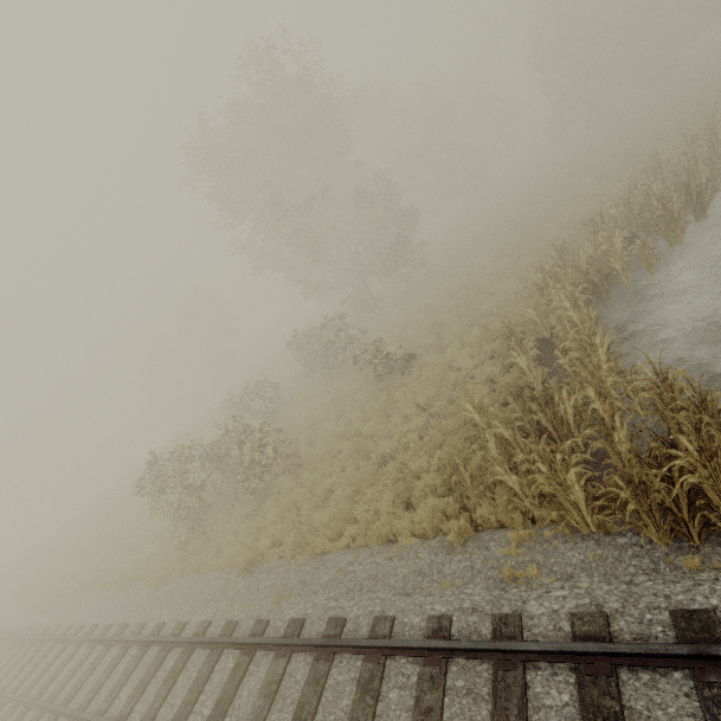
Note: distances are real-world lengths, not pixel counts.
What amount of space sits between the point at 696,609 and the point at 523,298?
11695mm

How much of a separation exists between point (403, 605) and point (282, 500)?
645 cm

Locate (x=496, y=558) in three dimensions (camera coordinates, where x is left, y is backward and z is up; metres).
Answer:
(-2.21, -6.15, -3.20)

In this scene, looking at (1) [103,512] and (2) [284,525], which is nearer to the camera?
(2) [284,525]

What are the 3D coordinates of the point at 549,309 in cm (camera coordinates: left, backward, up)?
(-533, -1061, 144)

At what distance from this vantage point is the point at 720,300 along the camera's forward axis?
29.2ft

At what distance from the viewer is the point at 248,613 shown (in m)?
8.37

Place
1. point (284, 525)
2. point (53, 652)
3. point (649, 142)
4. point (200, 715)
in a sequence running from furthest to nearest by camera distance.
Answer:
1. point (649, 142)
2. point (53, 652)
3. point (284, 525)
4. point (200, 715)

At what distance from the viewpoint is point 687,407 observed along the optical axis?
5667mm

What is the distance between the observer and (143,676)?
8604 millimetres

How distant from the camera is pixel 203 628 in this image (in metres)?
8.78

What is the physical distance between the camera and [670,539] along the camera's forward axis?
4.60 m

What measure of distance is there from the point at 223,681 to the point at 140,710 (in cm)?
235

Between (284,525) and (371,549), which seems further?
(284,525)

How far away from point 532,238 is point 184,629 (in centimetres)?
2115

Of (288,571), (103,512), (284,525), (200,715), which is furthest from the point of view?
(103,512)

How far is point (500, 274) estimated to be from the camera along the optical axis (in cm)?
1801

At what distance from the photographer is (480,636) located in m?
5.19

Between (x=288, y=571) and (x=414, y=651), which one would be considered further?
(x=288, y=571)

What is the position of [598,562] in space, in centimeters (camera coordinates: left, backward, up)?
(-327, -521, -278)
